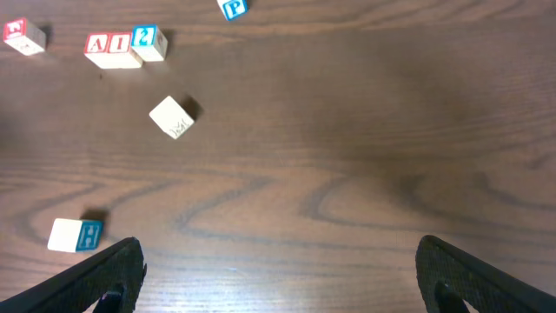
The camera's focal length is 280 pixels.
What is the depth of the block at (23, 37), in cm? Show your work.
True size ≈ 4.1 cm
Endpoints: (16, 50), (33, 24)
Size in the image = √((33 - 16)² + (50 - 24)²) = 31 px
Distance from the camera = focal length × true size / size in the image = 280 × 4.1 / 31 = 37.0 cm
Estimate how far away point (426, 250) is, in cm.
8.7
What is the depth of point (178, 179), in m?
0.32
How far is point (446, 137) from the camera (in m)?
0.29
